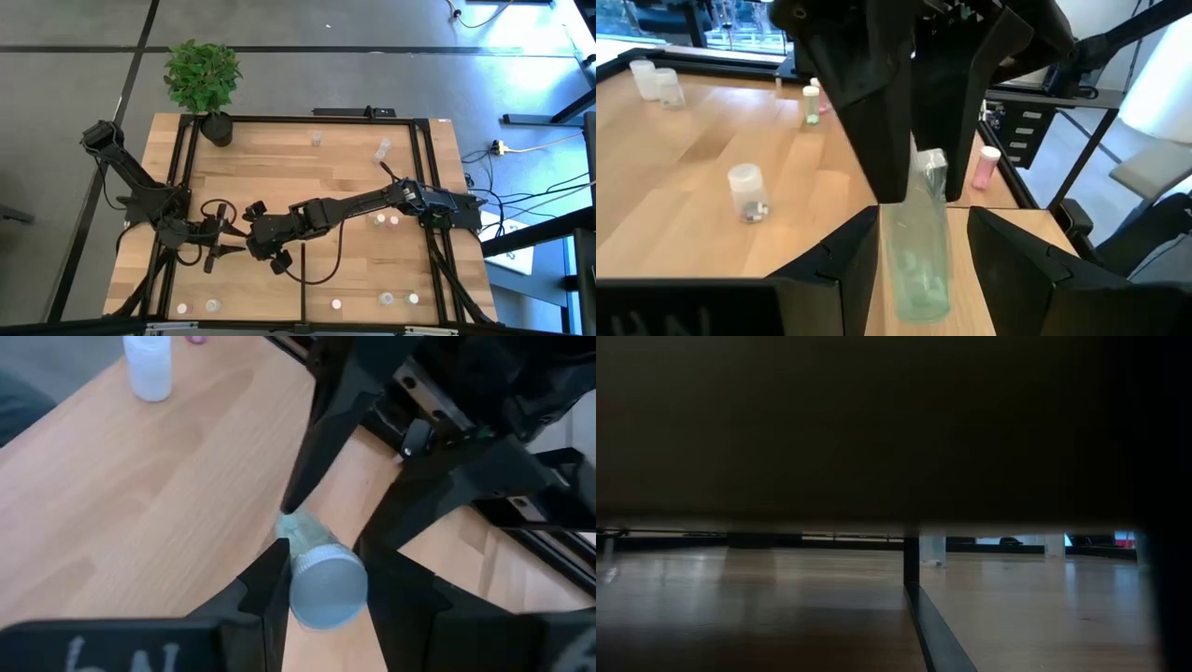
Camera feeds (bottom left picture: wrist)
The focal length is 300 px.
I'd like the distance from the camera to the pale cap at (325, 583). I need it in centimetres. Digits only.
9.2
How far into the scene is the surface at (523, 552), counting from the camera? I need it in centimetres. Digits only.
45.0
what is distance of the surface at (359, 481) to the camera
I need it in centimetres. Digits only.
38.0
How far away does the surface at (491, 597) sit from the point where this was shot? I need it in centimetres. Digits only.
39.6
Please tell me the depth of the surface at (111, 464) as seen from the camera. I need it in centimetres. Digits only.
23.6
what's the real distance the surface at (359, 481) to the pale cap at (325, 583)
I need it in centimetres. Digits only.
30.1
Measure the surface at (251, 552) to the surface at (184, 369), straight line. I need it in centimetres. Digits only.
19.0
